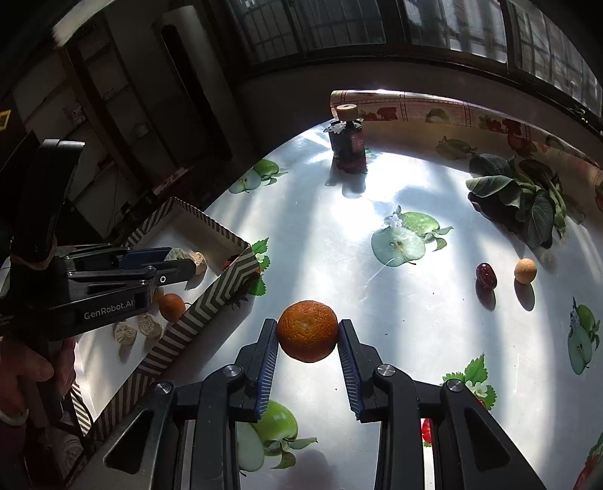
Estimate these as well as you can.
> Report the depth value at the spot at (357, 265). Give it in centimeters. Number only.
23
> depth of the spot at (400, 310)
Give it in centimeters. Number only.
19
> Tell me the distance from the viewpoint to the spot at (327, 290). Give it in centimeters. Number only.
23
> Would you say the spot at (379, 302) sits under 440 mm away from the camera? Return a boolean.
true
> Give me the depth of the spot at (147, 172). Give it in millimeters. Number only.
1465
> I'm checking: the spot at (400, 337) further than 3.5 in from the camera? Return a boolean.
true
